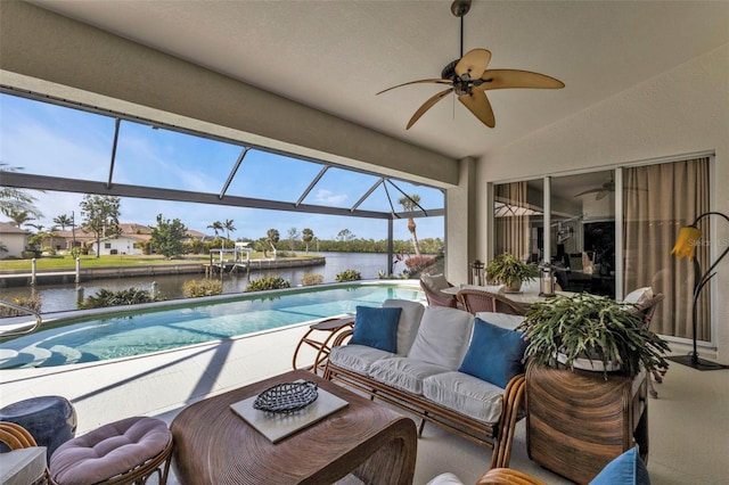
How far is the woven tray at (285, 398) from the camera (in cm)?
190.0
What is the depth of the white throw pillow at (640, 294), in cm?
323.0
